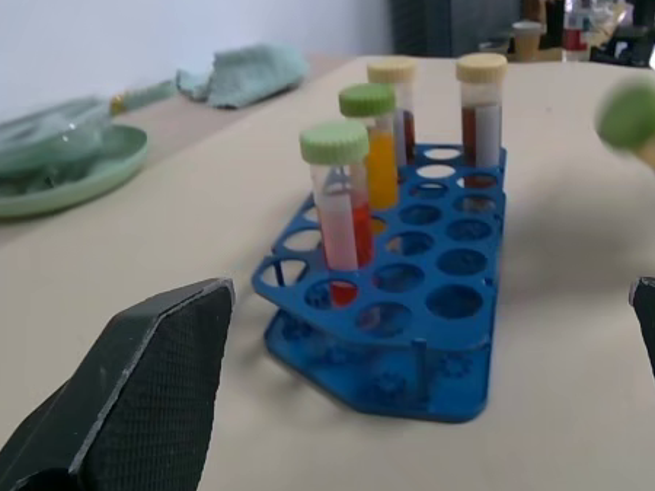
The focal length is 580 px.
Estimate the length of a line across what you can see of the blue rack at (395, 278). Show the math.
Physical size ≈ 13.1 cm
Edge pixels: (257, 266), (498, 288)
Apparent size = √((498 - 257)² + (288 - 266)²) = 242 px
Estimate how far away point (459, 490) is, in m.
0.233
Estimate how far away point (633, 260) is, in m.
0.361
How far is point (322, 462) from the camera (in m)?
0.252
